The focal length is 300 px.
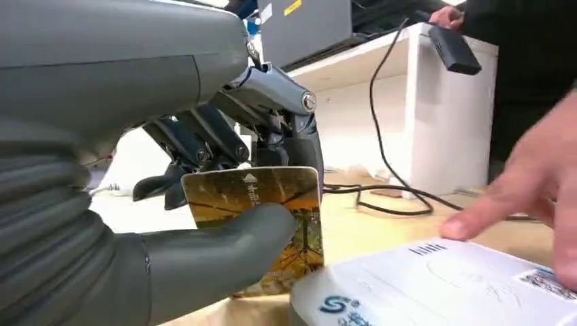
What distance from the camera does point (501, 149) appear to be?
47.9 cm

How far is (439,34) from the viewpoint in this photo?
35.8 centimetres

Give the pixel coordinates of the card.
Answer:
(258,187)

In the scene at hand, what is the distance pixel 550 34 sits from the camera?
0.411 meters
